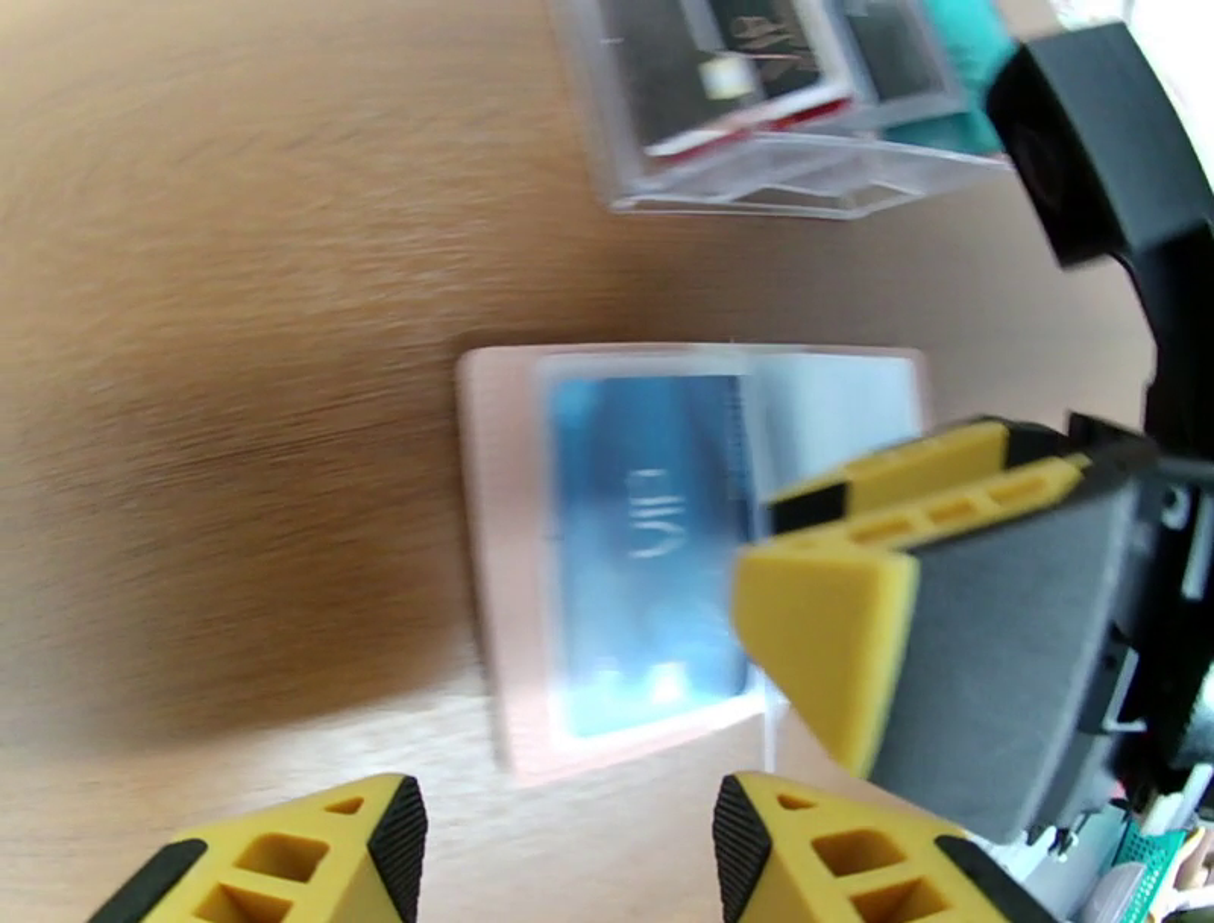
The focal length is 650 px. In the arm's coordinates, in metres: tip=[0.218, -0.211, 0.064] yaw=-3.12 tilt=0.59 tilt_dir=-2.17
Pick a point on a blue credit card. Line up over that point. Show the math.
Blue credit card: pixel (647, 548)
Where the gripper would land: (496, 683)
Gap right in the picture ≈ 0.037 m
Gap up in the picture ≈ 0.031 m
Picture right, in the arm's axes = (cos(yaw), sin(yaw)) = (cos(-3.12), sin(-3.12)) = (-1.000, -0.022)
Picture up, in the arm's axes = (-sin(yaw), cos(yaw)) = (0.022, -1.000)
Move = gap right · picture right + gap up · picture up = 0.037 · (-1.000, -0.022) + 0.031 · (0.022, -1.000) = (-0.036, -0.032) m
Goal = tip + move = (0.218, -0.211) + (-0.036, -0.032) = (0.182, -0.243) m
Length of the move = √((-0.036)² + (-0.032)²) = 0.048 m
Already lined up (within 0.02 m)? 0.048 ≥ 0.02, so no
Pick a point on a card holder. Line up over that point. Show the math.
Card holder: pixel (486, 579)
Where the gripper would land: (496, 683)
Gap right in the picture ≈ -0.002 m
Gap up in the picture ≈ 0.025 m
Picture right, in the arm's axes = (cos(yaw), sin(yaw)) = (cos(-3.12), sin(-3.12)) = (-1.000, -0.022)
Picture up, in the arm's axes = (-sin(yaw), cos(yaw)) = (0.022, -1.000)
Move = gap right · picture right + gap up · picture up = -0.002 · (-1.000, -0.022) + 0.025 · (0.022, -1.000) = (0.003, -0.025) m
Goal = tip + move = (0.218, -0.211) + (0.003, -0.025) = (0.221, -0.236) m
Length of the move = √(0.003² + (-0.025)²) = 0.025 m
Already lined up (within 0.02 m)? 0.025 ≥ 0.02, so no
